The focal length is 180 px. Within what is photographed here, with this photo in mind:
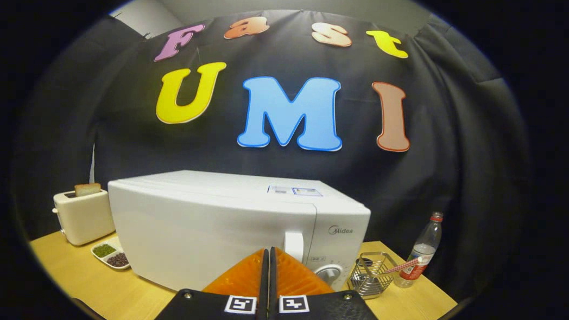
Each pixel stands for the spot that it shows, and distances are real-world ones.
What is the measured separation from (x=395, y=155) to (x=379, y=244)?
13.70 inches

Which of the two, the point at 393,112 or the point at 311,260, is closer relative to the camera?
the point at 311,260

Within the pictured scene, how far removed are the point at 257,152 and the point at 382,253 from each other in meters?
0.47

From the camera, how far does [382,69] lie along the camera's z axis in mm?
555

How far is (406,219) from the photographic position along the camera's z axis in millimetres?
491

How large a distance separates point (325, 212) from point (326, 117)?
43.6 centimetres

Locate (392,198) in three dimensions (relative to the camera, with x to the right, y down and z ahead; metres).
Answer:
(0.365, 0.134, 0.503)

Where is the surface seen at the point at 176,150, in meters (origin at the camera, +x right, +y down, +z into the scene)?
(-0.388, -0.050, 0.562)

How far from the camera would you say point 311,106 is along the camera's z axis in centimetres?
54.7

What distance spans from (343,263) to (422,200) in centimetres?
52.7

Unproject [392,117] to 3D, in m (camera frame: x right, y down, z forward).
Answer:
(0.376, -0.182, 0.526)

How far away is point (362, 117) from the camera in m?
0.53

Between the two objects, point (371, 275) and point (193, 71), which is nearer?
point (371, 275)

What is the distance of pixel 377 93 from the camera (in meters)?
0.54

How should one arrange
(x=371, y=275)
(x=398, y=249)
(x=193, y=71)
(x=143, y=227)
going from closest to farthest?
(x=143, y=227)
(x=371, y=275)
(x=398, y=249)
(x=193, y=71)

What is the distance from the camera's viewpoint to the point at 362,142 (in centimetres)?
52.6

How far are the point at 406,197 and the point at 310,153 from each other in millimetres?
382

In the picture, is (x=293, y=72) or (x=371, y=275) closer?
(x=371, y=275)

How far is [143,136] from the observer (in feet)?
1.85

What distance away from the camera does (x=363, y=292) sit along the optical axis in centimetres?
22.4

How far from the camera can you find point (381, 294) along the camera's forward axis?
8.60 inches

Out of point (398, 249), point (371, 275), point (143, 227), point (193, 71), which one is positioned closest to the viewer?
point (143, 227)

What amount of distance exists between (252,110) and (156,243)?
50.8cm
